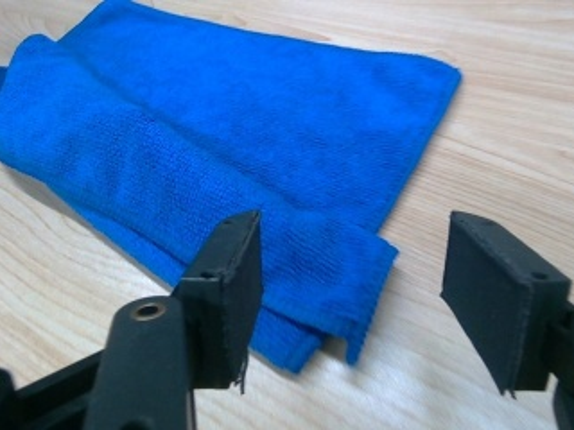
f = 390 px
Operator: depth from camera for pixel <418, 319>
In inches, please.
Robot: That's 5.5 inches.
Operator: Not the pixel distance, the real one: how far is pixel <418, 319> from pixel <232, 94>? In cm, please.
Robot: Looks like 17.0 centimetres.
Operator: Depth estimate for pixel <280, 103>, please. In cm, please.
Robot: It's 22.5 centimetres away.
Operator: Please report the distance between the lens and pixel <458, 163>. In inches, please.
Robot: Looks like 7.1 inches.
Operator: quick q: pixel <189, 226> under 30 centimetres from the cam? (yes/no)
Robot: yes
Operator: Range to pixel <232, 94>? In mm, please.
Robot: About 239 millimetres from the camera.
